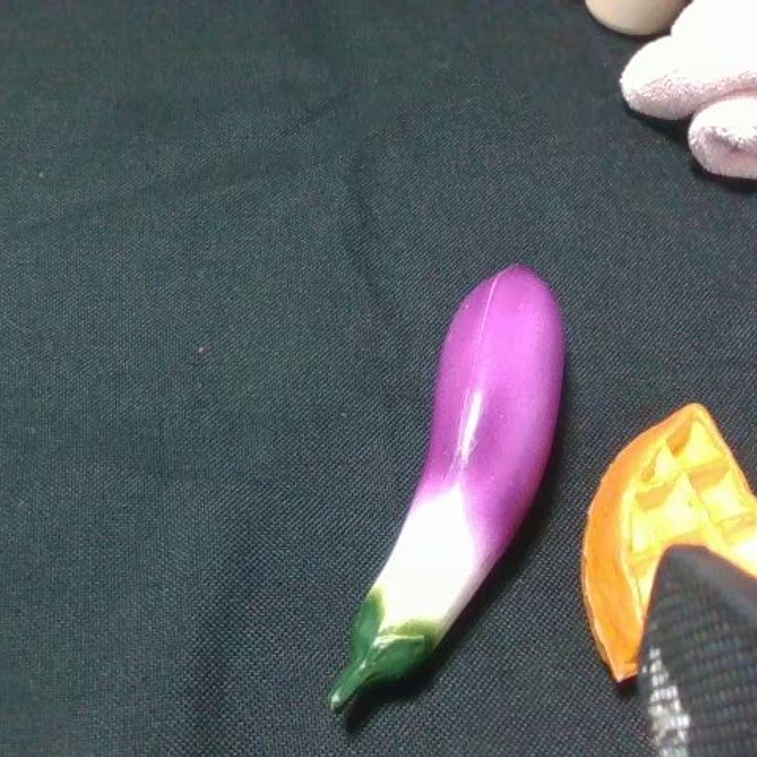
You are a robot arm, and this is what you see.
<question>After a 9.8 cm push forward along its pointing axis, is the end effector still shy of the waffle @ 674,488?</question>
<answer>yes</answer>
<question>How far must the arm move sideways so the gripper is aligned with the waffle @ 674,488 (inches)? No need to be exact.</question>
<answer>The lateral move that lines the hand up with the waffle @ 674,488 is 6 in to the right.</answer>
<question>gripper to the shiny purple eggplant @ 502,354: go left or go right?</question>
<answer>Relative to my fingers, the shiny purple eggplant @ 502,354 is on my right.</answer>
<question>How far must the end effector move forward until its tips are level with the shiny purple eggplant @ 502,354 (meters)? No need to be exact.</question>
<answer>The remaining forward travel before the fingers are even with the shiny purple eggplant @ 502,354 is 0.24 m.</answer>
